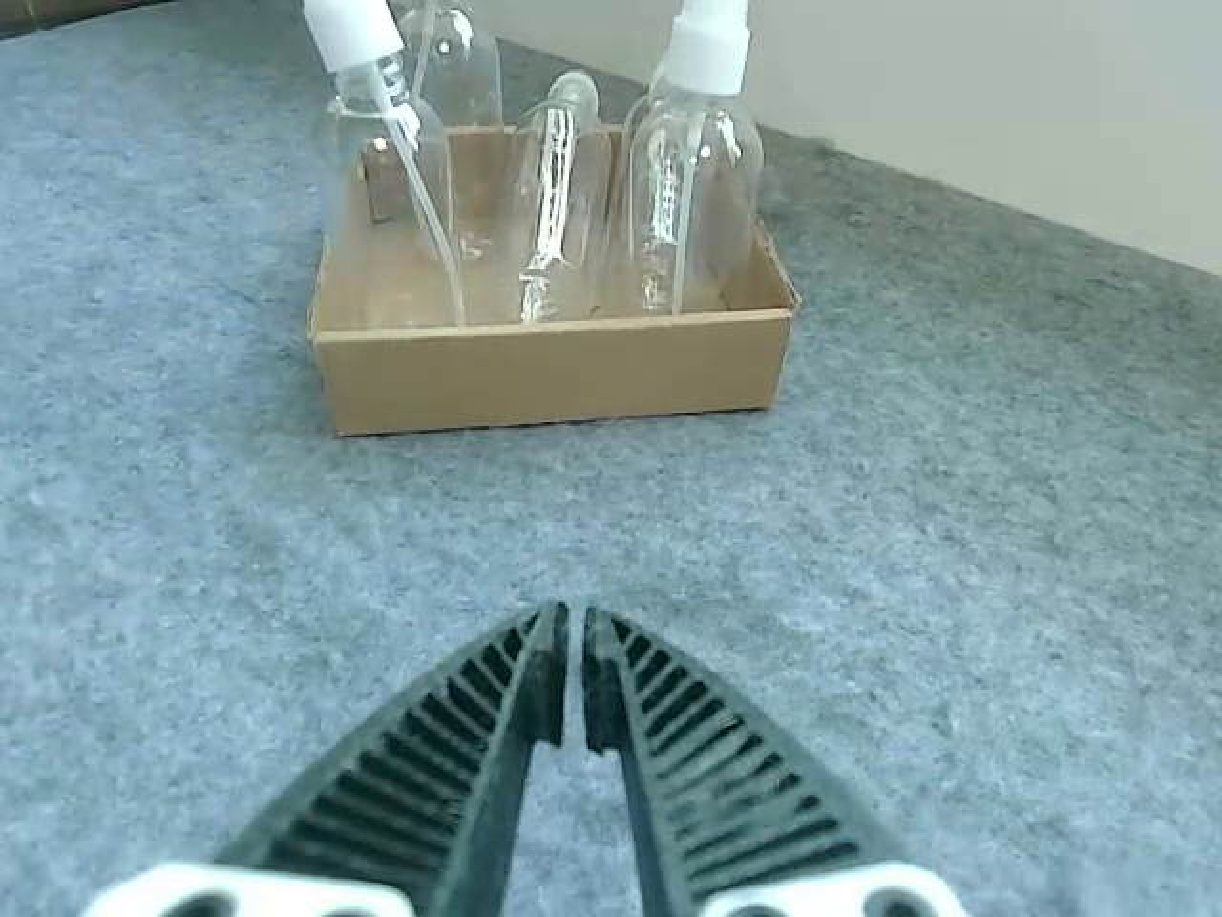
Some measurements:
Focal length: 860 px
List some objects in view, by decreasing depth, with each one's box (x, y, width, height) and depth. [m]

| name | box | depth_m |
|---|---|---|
| clear plastic bottle | [390, 0, 114, 128] | 0.315 |
| brown cardboard box | [309, 130, 489, 306] | 0.269 |
| clear plastic bottle | [622, 0, 142, 313] | 0.269 |

